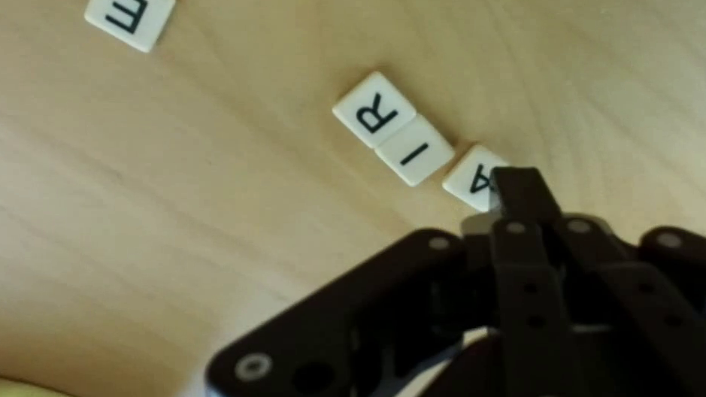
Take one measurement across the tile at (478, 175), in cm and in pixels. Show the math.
Actual span ≈ 2.0 cm
Edge pixels: (462, 200), (494, 152)
Apparent span = √((494 − 462)² + (200 − 152)²) = 58 px
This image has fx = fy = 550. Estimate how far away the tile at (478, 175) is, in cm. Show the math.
Depth = focal length × actual span ÷ apparent span = 550 × 2.0 ÷ 58 = 19.0 cm
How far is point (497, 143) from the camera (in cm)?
17.6
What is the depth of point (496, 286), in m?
0.099
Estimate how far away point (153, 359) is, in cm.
21.8
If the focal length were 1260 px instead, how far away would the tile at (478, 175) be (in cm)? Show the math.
Depth = focal length × actual span ÷ apparent span = 1260 × 2.0 ÷ 58 = 43.4 cm
